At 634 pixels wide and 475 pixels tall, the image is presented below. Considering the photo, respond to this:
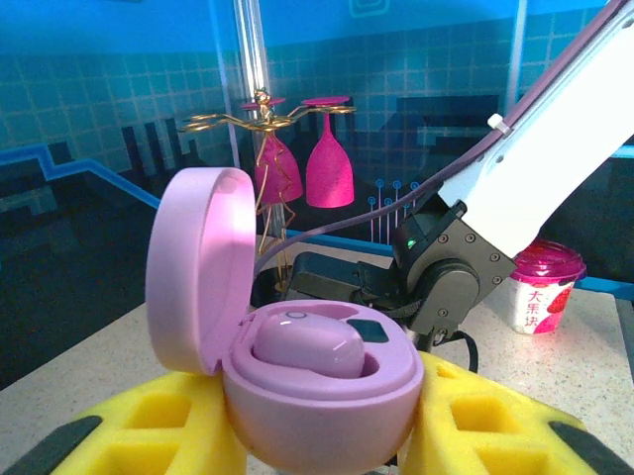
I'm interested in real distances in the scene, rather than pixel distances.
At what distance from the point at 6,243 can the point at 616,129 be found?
642 mm

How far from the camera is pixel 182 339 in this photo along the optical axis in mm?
58

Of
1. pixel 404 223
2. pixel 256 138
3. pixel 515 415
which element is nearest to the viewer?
pixel 515 415

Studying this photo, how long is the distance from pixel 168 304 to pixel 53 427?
52.1 cm

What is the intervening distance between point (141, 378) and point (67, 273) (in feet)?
0.655

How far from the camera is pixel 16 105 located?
485 mm

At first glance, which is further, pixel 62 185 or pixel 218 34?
pixel 218 34

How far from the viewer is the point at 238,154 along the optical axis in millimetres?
845

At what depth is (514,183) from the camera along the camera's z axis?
0.770ft

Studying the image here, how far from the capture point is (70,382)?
1.671 ft

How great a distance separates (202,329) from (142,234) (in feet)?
2.171

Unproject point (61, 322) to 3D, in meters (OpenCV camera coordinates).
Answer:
(-0.377, 0.126, 0.565)

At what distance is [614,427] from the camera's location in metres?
0.384

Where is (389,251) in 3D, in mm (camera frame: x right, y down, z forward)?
(153, 31, 813)

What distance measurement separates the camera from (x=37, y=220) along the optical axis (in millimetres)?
522

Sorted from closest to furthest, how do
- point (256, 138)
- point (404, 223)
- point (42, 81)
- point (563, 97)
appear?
point (563, 97) → point (404, 223) → point (42, 81) → point (256, 138)

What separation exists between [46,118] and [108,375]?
35.8 centimetres

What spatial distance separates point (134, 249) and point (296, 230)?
1.316 ft

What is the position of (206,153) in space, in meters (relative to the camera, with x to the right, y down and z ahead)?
(-0.220, -0.166, 0.767)

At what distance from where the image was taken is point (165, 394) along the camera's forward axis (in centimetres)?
6.7

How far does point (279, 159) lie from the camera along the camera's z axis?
2.148 ft

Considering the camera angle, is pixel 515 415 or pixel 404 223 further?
pixel 404 223
